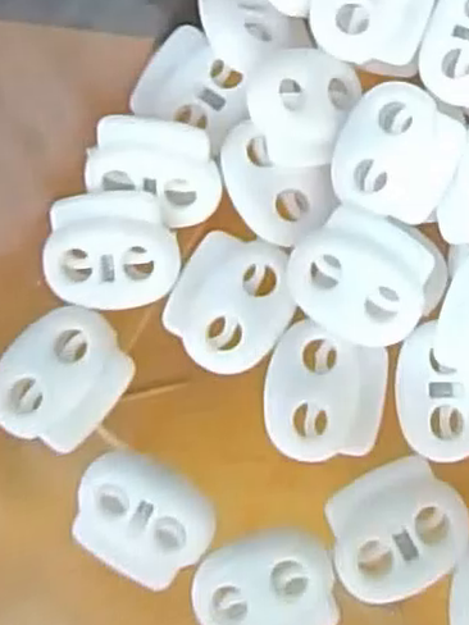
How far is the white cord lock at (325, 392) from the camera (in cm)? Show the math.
Edges: (308, 320), (308, 463)
Actual size ~ 2.3 cm
Size in pixels = 463 - 320 = 143 px
Focal length ~ 860 px
Distance = focal length * actual size / size in pixels = 860 * 2.3 / 143 = 13.8 cm
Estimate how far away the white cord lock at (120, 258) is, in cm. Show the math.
Edges: (42, 251), (180, 251)
Actual size ~ 2.2 cm
Size in pixels = 180 - 42 = 138 px
Distance = focal length * actual size / size in pixels = 860 * 2.2 / 138 = 13.7 cm
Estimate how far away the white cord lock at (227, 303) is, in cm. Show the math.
Edges: (267, 244), (203, 369)
Actual size ~ 2.3 cm
Size in pixels = sqrt((267 - 203)**2 + (369 - 244)**2) = 140 px
Distance = focal length * actual size / size in pixels = 860 * 2.3 / 140 = 14.1 cm
